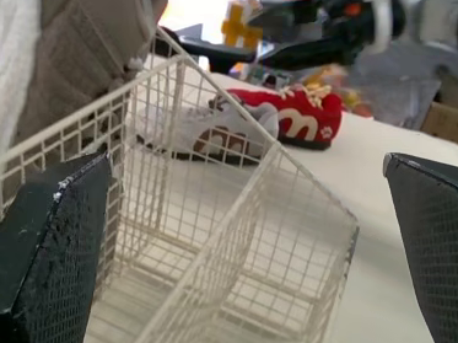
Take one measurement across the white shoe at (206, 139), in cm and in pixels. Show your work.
True size ≈ 5.9 cm
Edge pixels: (206, 160), (208, 108)
Size in pixels = √((208 − 206)² + (160 − 108)²) = 52 px
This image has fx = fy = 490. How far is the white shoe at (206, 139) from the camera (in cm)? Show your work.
Depth = focal length × true size ÷ size in pixels = 490 × 5.9 ÷ 52 = 55.6 cm
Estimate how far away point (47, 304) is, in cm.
6.6
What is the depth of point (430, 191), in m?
0.08
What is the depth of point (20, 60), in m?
0.25
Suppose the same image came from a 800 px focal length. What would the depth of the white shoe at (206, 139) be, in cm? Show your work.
Depth = focal length × true size ÷ size in pixels = 800 × 5.9 ÷ 52 = 90.8 cm
